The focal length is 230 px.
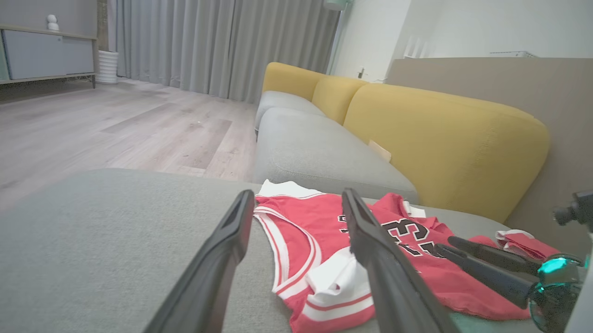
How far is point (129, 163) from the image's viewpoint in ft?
3.674

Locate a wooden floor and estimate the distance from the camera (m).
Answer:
(116, 125), 1.514 m

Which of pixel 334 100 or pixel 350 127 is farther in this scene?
pixel 334 100

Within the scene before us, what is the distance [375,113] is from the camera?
1.274m

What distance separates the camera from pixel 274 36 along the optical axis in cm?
323.7

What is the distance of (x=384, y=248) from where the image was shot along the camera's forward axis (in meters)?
0.072

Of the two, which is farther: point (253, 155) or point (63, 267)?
point (253, 155)

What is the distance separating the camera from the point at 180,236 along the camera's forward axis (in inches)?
11.27

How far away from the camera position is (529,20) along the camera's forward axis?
41.27 inches

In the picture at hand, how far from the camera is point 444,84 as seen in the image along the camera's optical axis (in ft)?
3.985

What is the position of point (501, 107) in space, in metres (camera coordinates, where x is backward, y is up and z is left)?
(-0.686, 0.218, -0.643)

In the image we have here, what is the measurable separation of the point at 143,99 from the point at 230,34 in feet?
5.270

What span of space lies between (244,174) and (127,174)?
0.892 m

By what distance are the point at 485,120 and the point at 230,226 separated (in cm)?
86.5

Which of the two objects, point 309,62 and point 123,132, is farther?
point 309,62

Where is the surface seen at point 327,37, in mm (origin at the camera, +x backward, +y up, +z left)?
(-3329, 2088, -465)

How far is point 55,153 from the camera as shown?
3.431 feet

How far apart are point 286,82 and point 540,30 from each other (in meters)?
2.215
